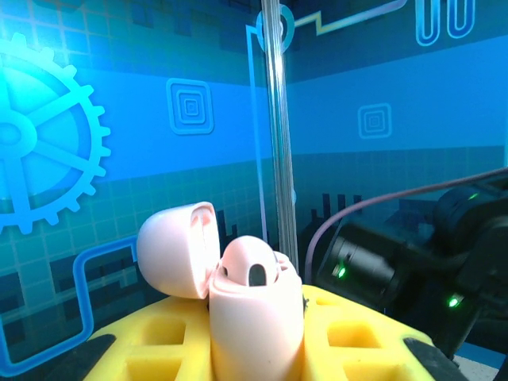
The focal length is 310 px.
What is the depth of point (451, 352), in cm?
23.5
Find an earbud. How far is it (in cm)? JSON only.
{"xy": [249, 261], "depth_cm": 6.8}
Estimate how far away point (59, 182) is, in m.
0.48
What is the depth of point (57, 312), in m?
0.48
